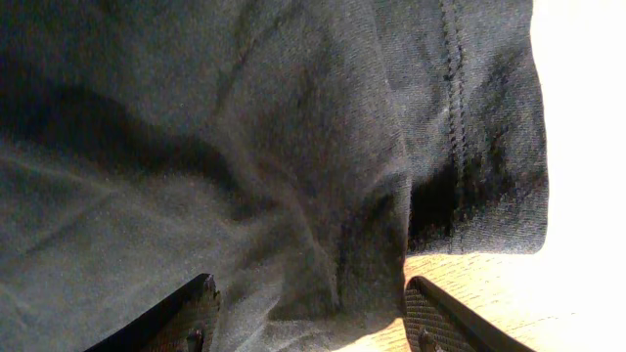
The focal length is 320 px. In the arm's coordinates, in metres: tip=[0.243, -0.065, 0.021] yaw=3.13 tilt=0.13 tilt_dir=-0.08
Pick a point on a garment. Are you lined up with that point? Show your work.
Garment: pixel (250, 141)
Where the gripper would land: (317, 246)
Error right in the image ≈ -0.023 m
Error up in the image ≈ 0.037 m
Image right, in the arm's axes = (cos(yaw), sin(yaw)) = (cos(3.13), sin(3.13)) = (-1.000, 0.012)
Image up, in the arm's axes = (-sin(yaw), cos(yaw)) = (-0.012, -1.000)
Move = error right × image right + error up × image up = -0.023 × (-1.000, 0.012) + 0.037 × (-0.012, -1.000) = (0.023, -0.037) m
New position = tip + move = (0.243, -0.065) + (0.023, -0.037) = (0.266, -0.102) m
Distance to move = √(0.023² + (-0.037)²) = 0.044 m
Lined up (within 0.02 m)? 0.044 ≥ 0.02, so no
